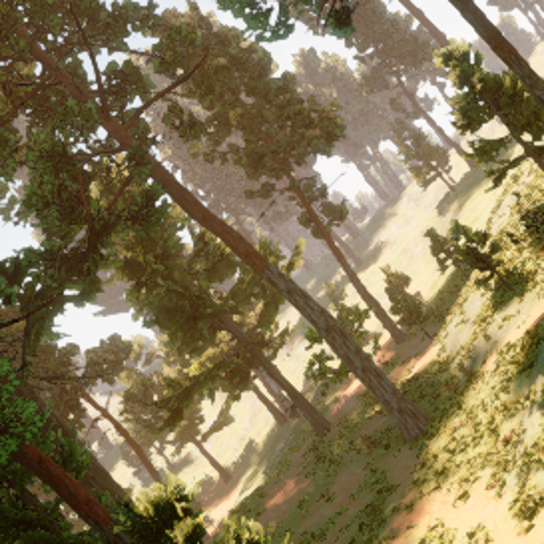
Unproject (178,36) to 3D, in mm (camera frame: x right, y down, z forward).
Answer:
(-3641, -9812, 27967)

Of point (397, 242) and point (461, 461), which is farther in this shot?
point (397, 242)

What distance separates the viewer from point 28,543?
64.5 feet

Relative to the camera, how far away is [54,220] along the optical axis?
21.8 metres

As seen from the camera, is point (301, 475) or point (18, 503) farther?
point (301, 475)

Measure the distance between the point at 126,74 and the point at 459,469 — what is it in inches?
792

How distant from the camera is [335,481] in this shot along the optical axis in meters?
27.3

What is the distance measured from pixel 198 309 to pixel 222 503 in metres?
29.0

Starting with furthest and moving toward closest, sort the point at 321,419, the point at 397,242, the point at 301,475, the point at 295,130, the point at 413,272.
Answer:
the point at 397,242 > the point at 413,272 > the point at 295,130 > the point at 321,419 > the point at 301,475

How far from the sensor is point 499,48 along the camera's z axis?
17.1 metres

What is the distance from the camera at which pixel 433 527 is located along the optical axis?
16598mm

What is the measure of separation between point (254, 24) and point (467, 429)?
1387 cm

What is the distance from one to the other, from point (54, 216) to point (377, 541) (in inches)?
565

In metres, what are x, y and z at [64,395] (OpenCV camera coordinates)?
(-13.26, 8.31, 45.08)

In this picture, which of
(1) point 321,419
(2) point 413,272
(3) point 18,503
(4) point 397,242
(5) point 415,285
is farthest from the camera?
(4) point 397,242

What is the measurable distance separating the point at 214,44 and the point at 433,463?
28.2 m

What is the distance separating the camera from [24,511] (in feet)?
66.0

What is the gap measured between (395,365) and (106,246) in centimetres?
1711

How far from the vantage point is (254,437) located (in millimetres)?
65851

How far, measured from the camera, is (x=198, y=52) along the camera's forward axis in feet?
125

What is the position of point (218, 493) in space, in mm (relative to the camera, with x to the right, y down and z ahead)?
(-4358, 20040, 58628)

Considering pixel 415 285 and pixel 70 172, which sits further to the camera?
pixel 415 285

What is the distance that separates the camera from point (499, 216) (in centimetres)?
3461
